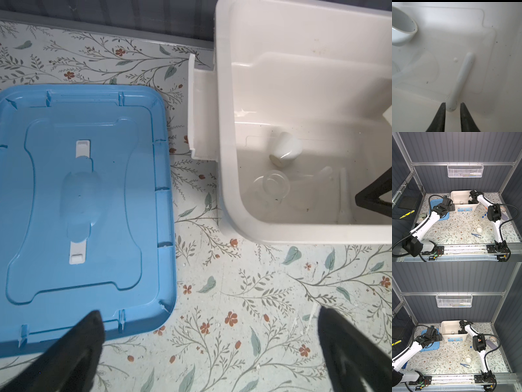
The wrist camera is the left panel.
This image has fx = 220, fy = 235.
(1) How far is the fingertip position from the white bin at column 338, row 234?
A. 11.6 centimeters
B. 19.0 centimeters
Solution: A
